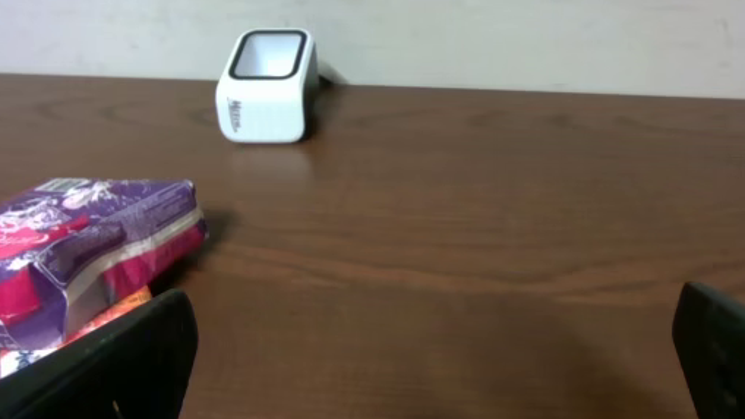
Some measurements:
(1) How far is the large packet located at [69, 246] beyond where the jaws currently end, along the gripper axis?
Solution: 13.5 cm.
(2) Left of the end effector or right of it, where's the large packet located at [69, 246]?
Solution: Left.
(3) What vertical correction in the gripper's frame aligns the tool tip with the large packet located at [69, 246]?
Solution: Down by 7.6 cm.
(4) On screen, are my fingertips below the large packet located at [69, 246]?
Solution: Yes.
